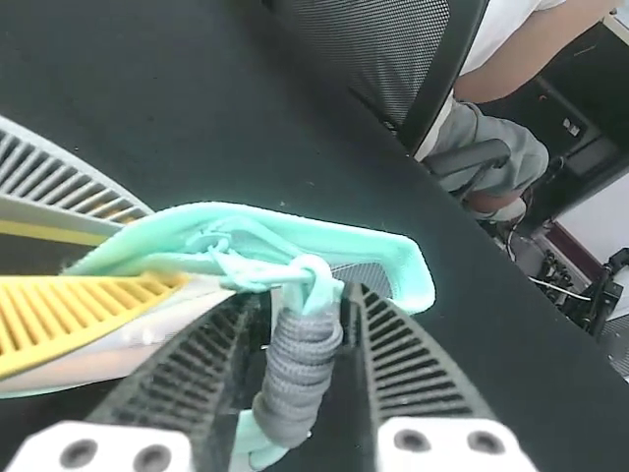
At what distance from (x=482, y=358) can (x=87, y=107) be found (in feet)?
1.31

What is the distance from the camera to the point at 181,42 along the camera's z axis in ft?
1.48

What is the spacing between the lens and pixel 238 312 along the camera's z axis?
0.11m

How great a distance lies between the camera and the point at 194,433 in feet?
0.25

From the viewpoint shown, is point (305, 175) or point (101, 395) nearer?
point (101, 395)

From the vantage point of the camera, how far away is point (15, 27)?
0.39 metres

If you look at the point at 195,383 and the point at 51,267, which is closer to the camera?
the point at 195,383

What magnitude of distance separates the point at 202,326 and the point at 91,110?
344 millimetres

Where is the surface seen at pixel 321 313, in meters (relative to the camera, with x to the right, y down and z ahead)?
(0.000, 0.020, 0.113)

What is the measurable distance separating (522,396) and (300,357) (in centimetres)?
34.4

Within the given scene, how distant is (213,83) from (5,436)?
334 millimetres

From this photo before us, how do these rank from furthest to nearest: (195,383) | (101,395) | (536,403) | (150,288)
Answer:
(536,403) → (101,395) → (150,288) → (195,383)

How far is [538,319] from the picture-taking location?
0.43 m

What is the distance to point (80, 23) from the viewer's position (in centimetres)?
41.8

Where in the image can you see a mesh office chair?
(393,50)

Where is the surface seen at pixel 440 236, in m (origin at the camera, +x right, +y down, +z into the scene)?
(0.119, 0.000, 0.443)

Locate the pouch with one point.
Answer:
[296,231]

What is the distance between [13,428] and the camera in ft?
0.84

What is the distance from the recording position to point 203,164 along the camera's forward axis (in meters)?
0.39
